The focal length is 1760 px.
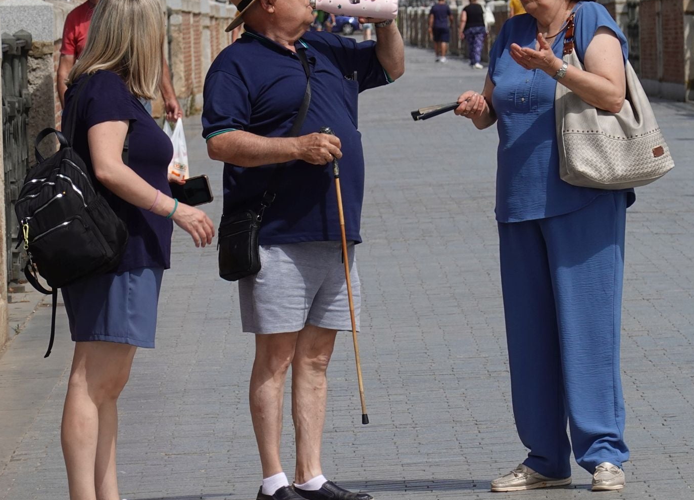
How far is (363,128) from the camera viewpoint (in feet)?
77.1

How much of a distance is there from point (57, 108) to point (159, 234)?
7.14 m

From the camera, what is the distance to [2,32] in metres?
11.3

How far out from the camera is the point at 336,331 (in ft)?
18.9

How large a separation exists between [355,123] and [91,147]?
100 centimetres

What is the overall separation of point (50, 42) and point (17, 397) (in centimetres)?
439

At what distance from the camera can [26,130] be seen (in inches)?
447

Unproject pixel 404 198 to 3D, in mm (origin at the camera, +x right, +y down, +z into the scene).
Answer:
(482, -425, 14683)

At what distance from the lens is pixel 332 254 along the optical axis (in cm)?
575

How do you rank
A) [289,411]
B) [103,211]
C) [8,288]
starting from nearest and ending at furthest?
1. [103,211]
2. [289,411]
3. [8,288]

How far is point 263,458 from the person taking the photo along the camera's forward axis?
5791 mm

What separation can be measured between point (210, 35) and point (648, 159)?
30998 mm

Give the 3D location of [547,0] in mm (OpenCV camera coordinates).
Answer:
(663, -826, 5831)

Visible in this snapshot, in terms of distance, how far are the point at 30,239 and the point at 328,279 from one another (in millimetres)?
1037

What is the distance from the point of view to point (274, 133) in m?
5.62

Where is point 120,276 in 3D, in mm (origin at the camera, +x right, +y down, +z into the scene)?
(-693, 81, 5386)

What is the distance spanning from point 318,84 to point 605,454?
1.56 m

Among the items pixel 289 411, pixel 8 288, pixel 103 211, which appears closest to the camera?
pixel 103 211

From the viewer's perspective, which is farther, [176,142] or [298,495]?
[176,142]

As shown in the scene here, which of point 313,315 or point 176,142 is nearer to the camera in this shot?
point 313,315

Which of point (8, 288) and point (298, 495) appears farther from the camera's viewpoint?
point (8, 288)

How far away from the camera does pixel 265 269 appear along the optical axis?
222 inches

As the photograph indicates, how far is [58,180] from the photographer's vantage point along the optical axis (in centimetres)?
524
